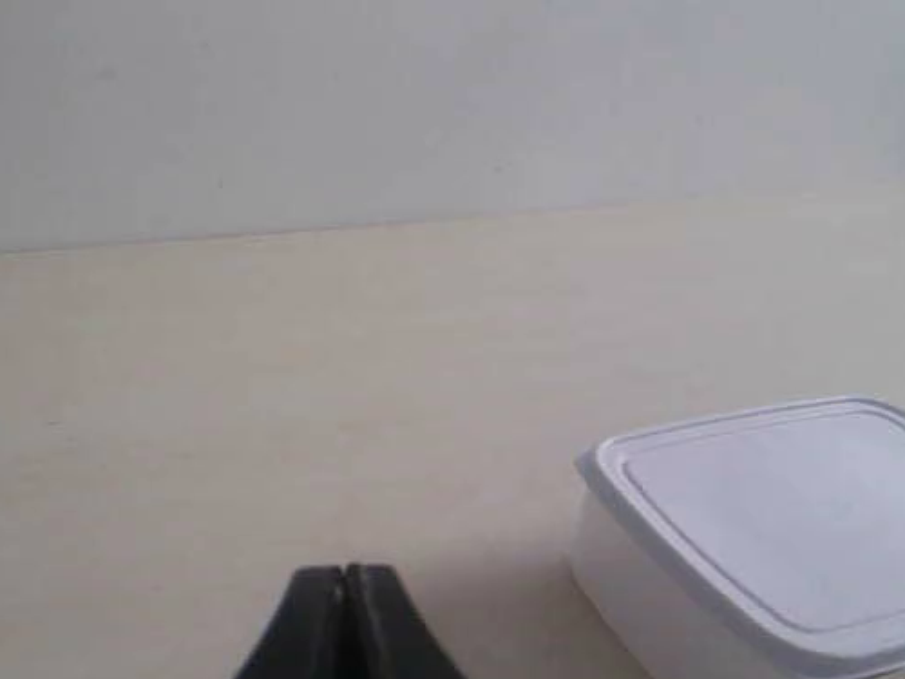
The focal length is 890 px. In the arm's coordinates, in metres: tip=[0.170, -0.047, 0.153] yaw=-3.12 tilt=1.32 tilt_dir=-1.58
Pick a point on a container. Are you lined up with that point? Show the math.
Container: pixel (773, 560)
Spot straight below the gripper: below the image
Error right in the image ~ 0.176 m
Error up in the image ~ 0.155 m
Image right, in the arm's axes = (cos(yaw), sin(yaw)) = (cos(-3.12), sin(-3.12)) = (-1.000, -0.022)
Image up, in the arm's axes = (-sin(yaw), cos(yaw)) = (0.022, -1.000)
Move = error right * image right + error up * image up = 0.176 * (-1.000, -0.022) + 0.155 * (0.022, -1.000) = (-0.173, -0.159) m
Goal = tip + move = (0.170, -0.047) + (-0.173, -0.159) = (-0.003, -0.206) m
Length of the move = sqrt((-0.173)**2 + (-0.159)**2) = 0.235 m
Lined up (within 0.02 m)? 0.235 >= 0.02, so no
